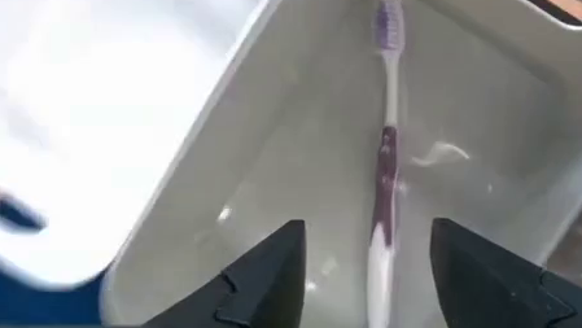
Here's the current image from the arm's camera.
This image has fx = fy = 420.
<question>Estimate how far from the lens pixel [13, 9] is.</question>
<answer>24.1cm</answer>
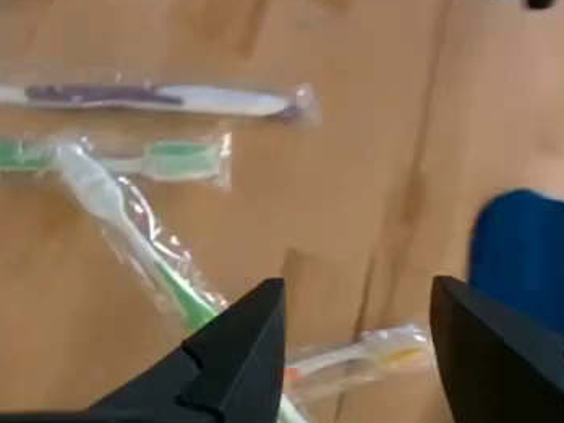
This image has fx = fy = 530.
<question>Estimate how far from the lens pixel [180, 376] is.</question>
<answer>6.7cm</answer>
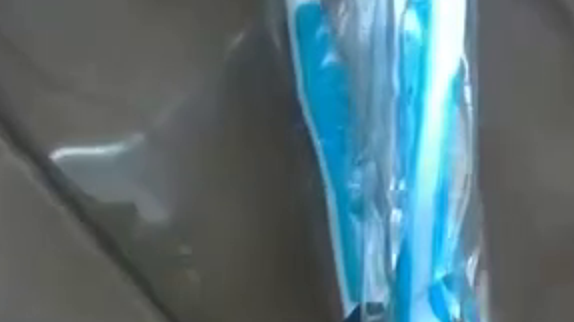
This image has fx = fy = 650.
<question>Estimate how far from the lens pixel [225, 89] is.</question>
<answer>14.8cm</answer>
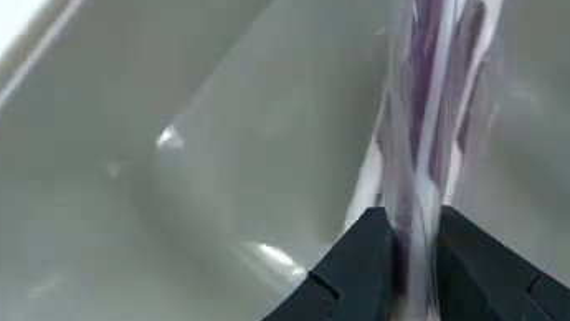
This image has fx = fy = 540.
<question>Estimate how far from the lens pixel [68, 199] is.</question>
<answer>15.6cm</answer>
